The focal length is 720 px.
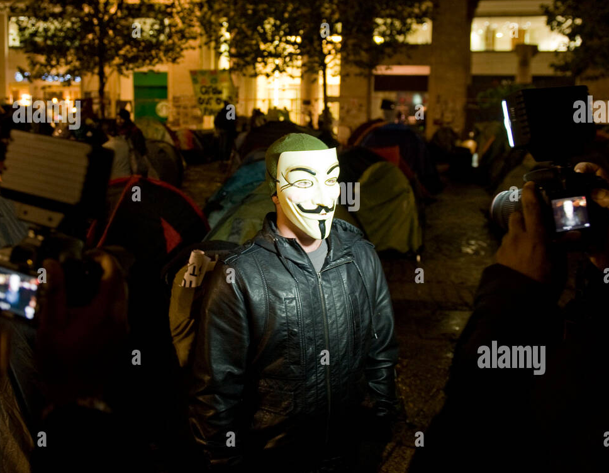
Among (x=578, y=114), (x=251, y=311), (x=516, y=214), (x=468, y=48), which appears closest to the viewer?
(x=516, y=214)

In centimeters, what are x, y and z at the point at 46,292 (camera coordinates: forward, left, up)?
(115, 41, -9)

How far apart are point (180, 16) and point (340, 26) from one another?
5805 mm

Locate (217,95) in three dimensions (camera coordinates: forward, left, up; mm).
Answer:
(23081, 2806, 4536)

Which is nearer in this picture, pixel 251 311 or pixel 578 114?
pixel 578 114

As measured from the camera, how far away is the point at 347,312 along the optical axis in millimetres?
2926

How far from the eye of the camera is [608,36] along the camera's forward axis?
69.4ft

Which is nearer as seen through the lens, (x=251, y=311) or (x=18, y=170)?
(x=18, y=170)

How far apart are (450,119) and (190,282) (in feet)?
109

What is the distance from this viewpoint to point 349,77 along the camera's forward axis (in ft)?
116

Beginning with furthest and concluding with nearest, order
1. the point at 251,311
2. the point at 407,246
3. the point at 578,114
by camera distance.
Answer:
the point at 407,246
the point at 251,311
the point at 578,114

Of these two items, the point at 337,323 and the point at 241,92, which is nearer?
the point at 337,323

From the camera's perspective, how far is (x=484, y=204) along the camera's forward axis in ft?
53.4

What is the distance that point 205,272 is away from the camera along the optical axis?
3.22 meters

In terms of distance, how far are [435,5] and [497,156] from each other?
15005 mm

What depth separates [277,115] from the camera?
1965 cm

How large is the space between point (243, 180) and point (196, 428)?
11.1 ft

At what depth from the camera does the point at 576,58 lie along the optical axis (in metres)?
24.8

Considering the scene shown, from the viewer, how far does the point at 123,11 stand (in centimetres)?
2485

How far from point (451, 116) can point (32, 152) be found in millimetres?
35322

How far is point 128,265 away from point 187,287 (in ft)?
6.69

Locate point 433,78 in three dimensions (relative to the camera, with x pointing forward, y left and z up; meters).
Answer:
(35.59, -6.49, 7.94)

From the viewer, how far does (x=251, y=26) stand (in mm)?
24988
